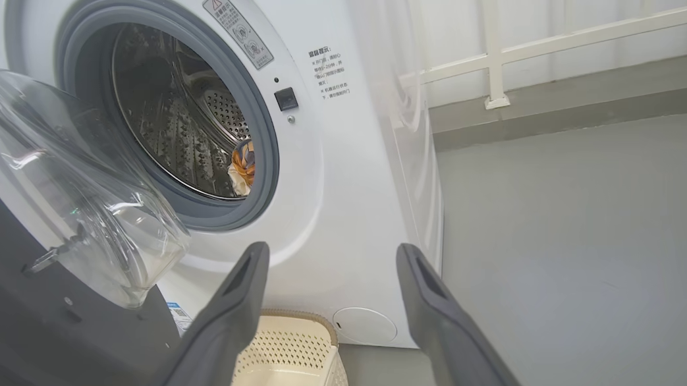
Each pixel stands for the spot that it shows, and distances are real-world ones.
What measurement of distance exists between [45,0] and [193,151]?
1.319 feet

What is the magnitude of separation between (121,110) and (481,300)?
0.710m

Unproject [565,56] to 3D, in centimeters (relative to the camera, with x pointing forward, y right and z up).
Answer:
(113.7, 72.6, 44.5)

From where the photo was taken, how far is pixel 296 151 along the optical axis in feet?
1.283

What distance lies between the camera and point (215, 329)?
0.232 ft

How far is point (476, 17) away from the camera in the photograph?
109.2 cm

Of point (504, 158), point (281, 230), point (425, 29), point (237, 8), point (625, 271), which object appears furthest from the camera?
point (425, 29)

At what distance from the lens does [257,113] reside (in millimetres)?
374

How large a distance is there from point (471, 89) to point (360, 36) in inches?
40.67

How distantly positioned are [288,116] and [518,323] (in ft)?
1.637

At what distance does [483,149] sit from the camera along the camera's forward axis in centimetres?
109.3

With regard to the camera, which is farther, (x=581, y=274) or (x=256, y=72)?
(x=581, y=274)

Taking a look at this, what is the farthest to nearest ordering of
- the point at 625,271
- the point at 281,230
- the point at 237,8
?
the point at 625,271 > the point at 281,230 > the point at 237,8

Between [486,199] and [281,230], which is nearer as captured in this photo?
[281,230]

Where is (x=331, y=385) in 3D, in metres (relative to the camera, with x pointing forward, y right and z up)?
(0.410, -0.017, -0.260)

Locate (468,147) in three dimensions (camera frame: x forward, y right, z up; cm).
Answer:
(111.6, 40.9, 14.7)

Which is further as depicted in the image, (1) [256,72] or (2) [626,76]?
(2) [626,76]

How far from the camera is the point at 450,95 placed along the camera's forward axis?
1245 mm

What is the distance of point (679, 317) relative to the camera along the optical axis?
0.468m

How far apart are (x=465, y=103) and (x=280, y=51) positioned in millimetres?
1060

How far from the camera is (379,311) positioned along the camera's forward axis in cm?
49.0

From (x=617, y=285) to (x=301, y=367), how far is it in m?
0.566

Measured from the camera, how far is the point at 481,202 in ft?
2.792
